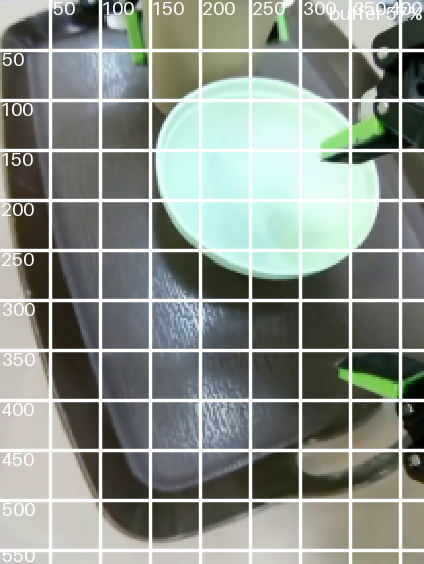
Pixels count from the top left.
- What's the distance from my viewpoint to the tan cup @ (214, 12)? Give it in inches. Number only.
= 5.6
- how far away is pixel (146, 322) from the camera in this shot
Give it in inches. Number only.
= 7.4
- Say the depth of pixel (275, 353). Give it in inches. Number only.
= 7.5
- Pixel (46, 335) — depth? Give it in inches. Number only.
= 6.2
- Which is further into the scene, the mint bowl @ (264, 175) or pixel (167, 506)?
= mint bowl @ (264, 175)
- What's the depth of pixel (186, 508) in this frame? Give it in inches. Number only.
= 6.0
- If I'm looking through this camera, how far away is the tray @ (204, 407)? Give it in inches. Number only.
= 6.9
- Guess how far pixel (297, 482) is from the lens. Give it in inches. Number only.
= 6.4
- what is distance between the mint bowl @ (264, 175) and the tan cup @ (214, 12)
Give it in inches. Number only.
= 3.8
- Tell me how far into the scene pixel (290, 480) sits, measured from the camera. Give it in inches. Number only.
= 6.4
